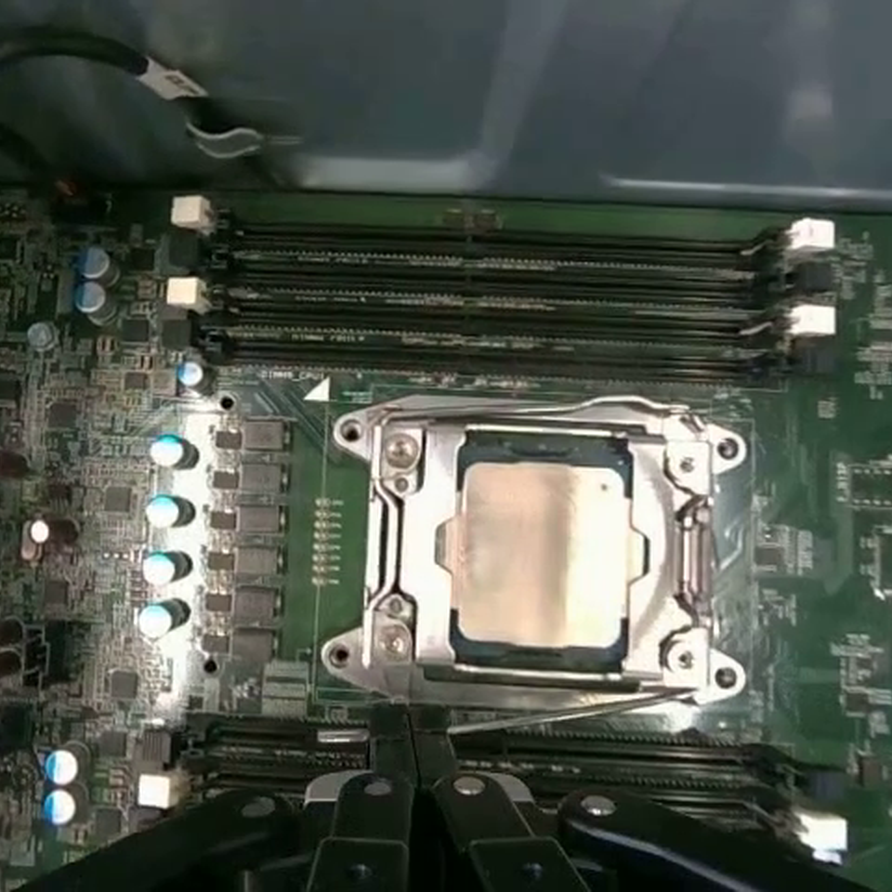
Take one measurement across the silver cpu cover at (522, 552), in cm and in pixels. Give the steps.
Real span ≈ 8.2 cm
Opposite edges: (369, 551), (711, 554)
Span in pixels = √((711 − 369)² + (554 − 551)²) = 342 px
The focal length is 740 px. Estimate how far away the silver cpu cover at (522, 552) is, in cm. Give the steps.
Distance = focal length × real span / span in pixels = 740 × 8.2 / 342 = 17.7 cm
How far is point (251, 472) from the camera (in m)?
0.183
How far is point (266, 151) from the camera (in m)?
0.182
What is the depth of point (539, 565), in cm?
17.4
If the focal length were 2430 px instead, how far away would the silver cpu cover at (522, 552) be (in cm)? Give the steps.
Distance = focal length × real span / span in pixels = 2430 × 8.2 / 342 = 58.3 cm
